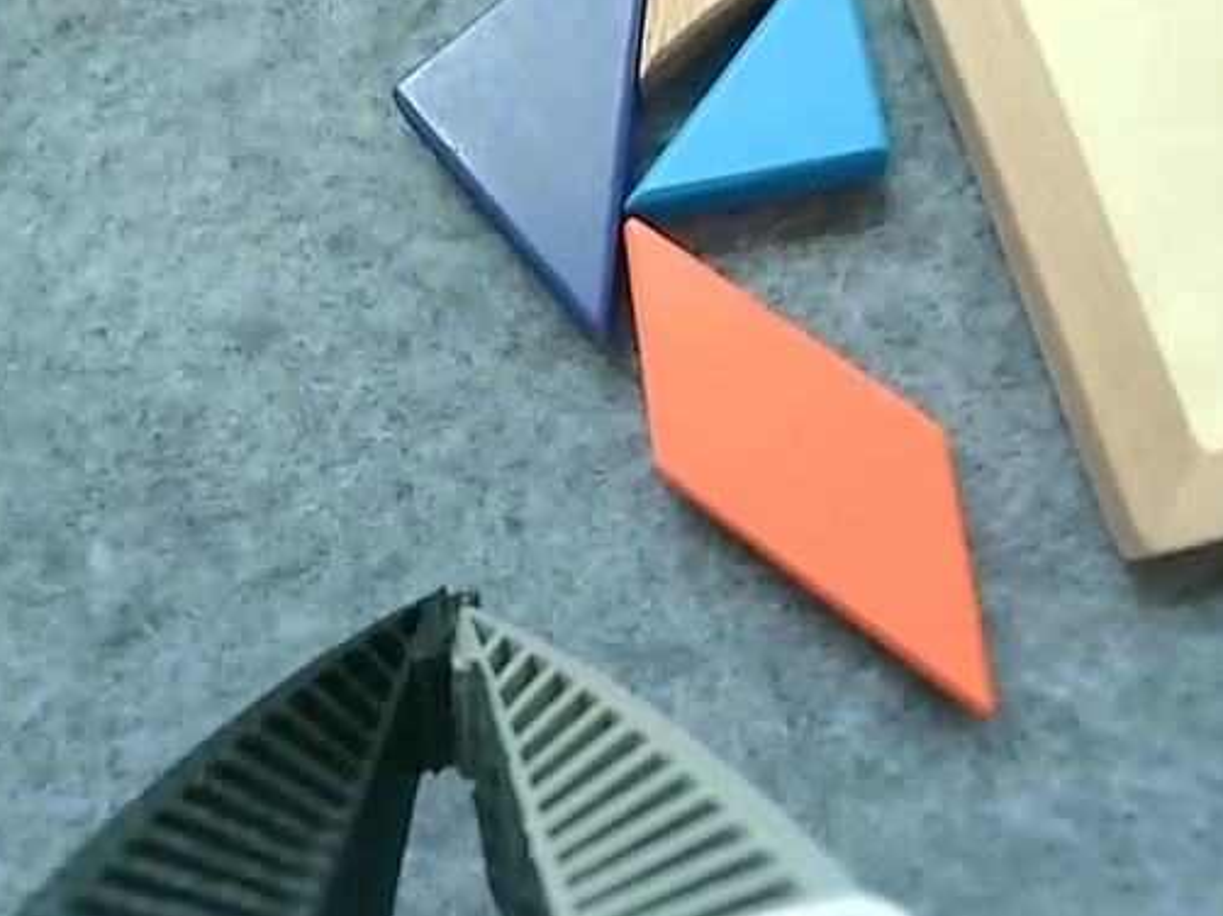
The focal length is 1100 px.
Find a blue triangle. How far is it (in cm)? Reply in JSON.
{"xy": [522, 105], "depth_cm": 15.0}
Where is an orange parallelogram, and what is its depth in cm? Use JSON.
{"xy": [814, 461], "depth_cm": 13.5}
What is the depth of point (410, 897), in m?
0.146
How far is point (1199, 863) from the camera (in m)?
0.127
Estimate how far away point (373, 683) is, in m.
0.114
